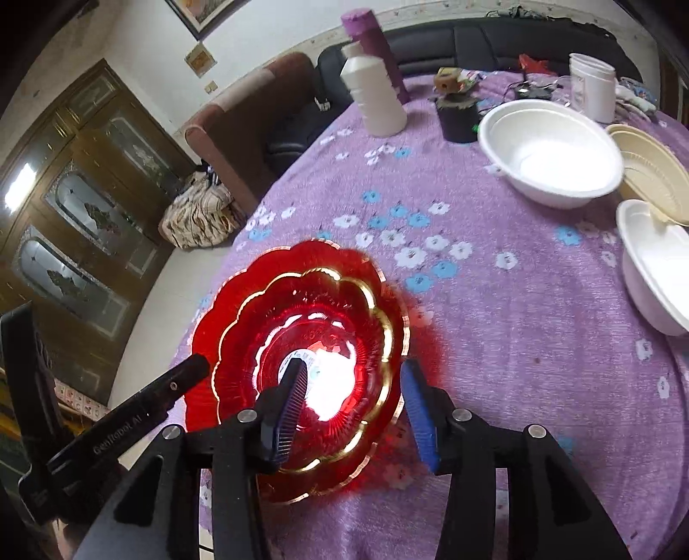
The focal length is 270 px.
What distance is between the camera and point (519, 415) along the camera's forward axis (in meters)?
0.134

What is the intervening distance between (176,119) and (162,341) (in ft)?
7.873

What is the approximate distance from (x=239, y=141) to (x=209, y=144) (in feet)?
0.517

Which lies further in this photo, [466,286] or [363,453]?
[466,286]

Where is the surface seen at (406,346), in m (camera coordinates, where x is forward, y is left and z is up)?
(0.143, -0.030, -0.027)

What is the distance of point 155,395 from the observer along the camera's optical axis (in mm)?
100

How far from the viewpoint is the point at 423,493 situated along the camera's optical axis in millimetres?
131

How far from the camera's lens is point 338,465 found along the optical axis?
0.133m

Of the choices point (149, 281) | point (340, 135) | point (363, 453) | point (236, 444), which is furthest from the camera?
point (149, 281)

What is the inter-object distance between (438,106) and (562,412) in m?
0.347

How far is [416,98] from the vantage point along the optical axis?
40.0cm

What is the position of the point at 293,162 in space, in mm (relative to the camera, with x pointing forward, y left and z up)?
(1182, 288, 670)

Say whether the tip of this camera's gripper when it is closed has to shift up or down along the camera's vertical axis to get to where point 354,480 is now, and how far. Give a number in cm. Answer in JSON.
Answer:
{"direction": "down", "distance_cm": 8.8}

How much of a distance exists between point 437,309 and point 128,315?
123.52 inches

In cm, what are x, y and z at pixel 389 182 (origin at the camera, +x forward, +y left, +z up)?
(28.9, -4.4, 13.4)

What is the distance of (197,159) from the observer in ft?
8.163

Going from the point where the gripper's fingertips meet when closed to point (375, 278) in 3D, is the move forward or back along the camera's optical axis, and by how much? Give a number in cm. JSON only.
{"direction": "forward", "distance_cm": 4.9}

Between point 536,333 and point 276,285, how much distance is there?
21.8 cm

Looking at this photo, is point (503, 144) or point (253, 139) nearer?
point (503, 144)

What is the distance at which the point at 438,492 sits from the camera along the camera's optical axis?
12.8cm

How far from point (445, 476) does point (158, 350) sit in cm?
230.7

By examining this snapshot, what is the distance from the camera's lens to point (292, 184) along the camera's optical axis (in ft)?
1.159

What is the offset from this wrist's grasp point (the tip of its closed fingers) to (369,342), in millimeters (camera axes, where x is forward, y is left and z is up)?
(56, -11, 4)

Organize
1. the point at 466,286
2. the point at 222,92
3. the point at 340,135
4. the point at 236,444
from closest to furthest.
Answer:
the point at 236,444 < the point at 466,286 < the point at 340,135 < the point at 222,92

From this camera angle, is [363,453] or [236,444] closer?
[236,444]

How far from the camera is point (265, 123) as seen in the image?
1.134 meters

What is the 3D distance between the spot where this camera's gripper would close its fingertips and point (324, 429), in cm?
7.5
